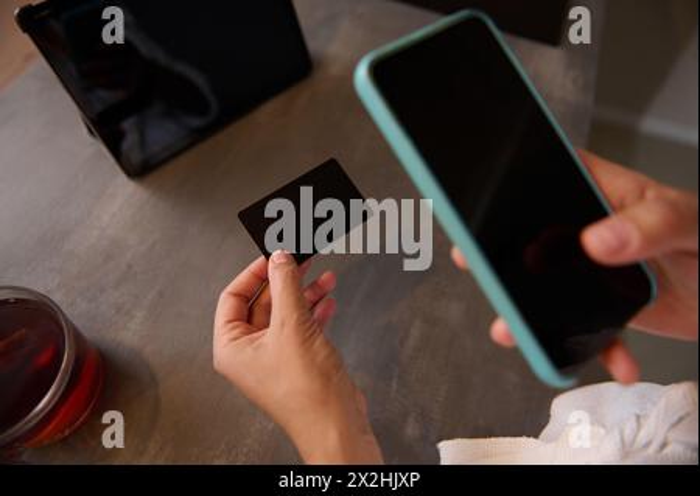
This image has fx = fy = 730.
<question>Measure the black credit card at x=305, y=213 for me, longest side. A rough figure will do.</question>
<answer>7 cm.</answer>
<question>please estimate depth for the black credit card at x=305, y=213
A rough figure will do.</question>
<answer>46 cm.</answer>
